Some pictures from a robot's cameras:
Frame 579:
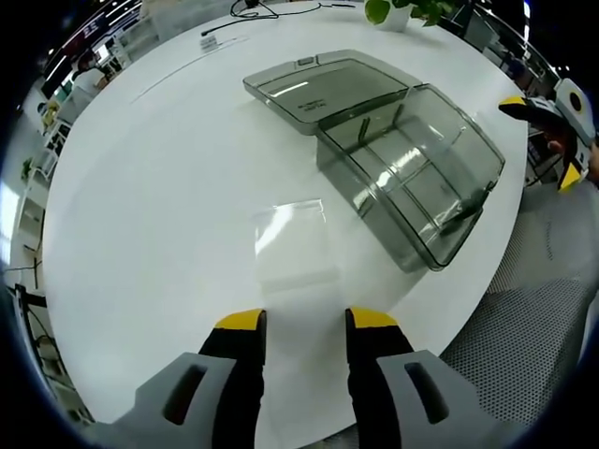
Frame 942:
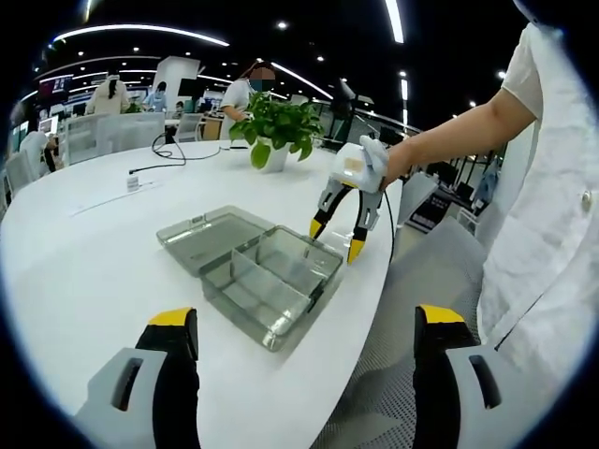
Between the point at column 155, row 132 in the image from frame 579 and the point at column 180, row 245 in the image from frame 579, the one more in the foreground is the point at column 180, row 245 in the image from frame 579.
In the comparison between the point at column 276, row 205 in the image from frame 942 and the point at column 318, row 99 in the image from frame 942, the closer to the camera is the point at column 276, row 205 in the image from frame 942.
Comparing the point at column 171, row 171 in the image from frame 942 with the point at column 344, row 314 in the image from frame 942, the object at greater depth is the point at column 171, row 171 in the image from frame 942.
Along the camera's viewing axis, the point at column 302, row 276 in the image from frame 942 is 29.0 cm out.
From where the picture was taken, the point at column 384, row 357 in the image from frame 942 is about 18.0 cm away.
